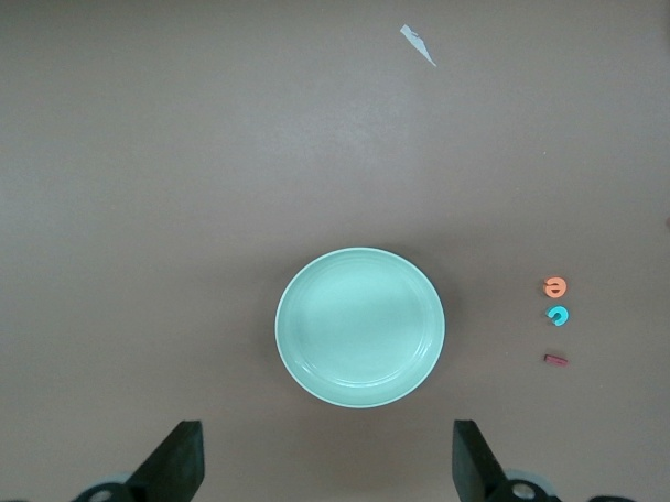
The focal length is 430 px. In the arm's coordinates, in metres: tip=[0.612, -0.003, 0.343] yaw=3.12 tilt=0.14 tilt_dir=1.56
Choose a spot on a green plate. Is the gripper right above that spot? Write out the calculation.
Green plate: at (360, 324)
Spot straight below the gripper: (346, 256)
Error right in the picture ≈ 0.015 m
Error up in the picture ≈ -0.085 m
Picture right, in the arm's axes = (cos(yaw), sin(yaw)) = (cos(3.12), sin(3.12)) = (-1.000, 0.022)
Picture up, in the arm's axes = (-sin(yaw), cos(yaw)) = (-0.022, -1.000)
Move = error right · picture right + error up · picture up = 0.015 · (-1.000, 0.022) + (-0.085) · (-0.022, -1.000) = (-0.013, 0.085) m
Target = tip + move = (0.612, -0.003) + (-0.013, 0.085) = (0.599, 0.082) m
Distance to move = √((-0.013)² + 0.085²) = 0.086 m
Lined up (within 0.02 m)? 0.086 ≥ 0.02, so no
